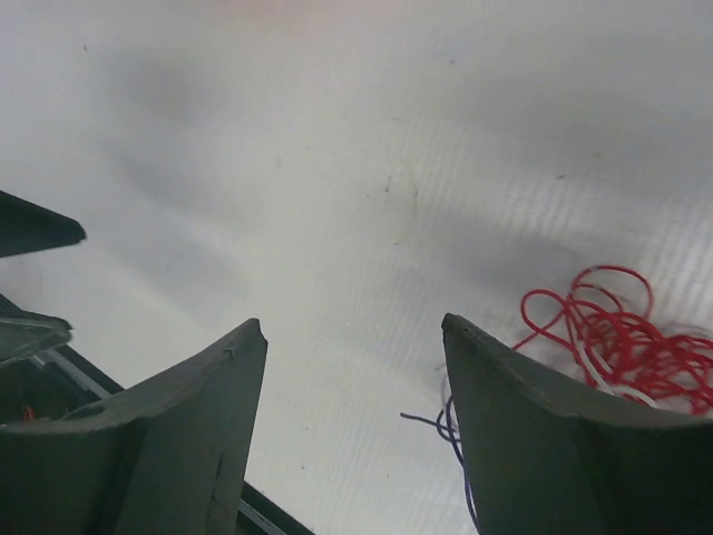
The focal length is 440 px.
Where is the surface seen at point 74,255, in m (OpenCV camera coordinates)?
(-0.264, -0.017, 0.401)

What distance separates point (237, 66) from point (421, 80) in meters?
0.13

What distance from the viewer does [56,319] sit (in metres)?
0.19

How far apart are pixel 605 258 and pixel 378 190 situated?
118mm

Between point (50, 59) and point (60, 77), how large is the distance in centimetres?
2.3

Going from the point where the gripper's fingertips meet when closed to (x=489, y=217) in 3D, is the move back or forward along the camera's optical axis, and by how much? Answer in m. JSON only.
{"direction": "forward", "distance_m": 0.066}

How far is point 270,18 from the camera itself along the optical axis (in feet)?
0.88

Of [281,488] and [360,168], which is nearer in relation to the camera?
[360,168]

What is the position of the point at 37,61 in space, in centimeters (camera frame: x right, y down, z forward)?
(-29.7, -19.6, 39.9)

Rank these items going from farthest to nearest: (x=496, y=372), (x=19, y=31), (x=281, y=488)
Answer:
(x=19, y=31)
(x=281, y=488)
(x=496, y=372)

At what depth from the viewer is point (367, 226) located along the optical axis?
0.25m

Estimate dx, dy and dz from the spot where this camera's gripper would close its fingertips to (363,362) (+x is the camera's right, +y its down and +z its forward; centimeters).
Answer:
(0.5, 3.5, 10.9)

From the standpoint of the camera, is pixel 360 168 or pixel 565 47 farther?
pixel 360 168

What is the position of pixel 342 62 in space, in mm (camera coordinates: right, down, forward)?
(-9, -120, 246)

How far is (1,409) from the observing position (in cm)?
43.8

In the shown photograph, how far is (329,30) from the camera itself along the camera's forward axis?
0.25 meters

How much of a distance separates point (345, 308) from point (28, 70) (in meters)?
0.40

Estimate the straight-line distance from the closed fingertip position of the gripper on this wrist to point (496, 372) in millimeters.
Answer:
63

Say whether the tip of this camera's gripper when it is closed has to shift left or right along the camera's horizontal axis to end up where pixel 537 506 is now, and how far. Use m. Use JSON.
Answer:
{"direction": "right", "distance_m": 0.033}

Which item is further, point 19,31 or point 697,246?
point 19,31

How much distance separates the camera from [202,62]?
29.9 centimetres

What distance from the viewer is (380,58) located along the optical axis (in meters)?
0.23

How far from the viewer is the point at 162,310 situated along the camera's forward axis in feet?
1.13

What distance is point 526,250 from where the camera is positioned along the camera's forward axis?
208 mm

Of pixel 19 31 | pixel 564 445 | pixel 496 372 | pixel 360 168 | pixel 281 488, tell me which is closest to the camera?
pixel 564 445

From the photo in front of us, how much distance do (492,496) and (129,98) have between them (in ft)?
1.22

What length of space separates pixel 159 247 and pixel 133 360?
10.7cm
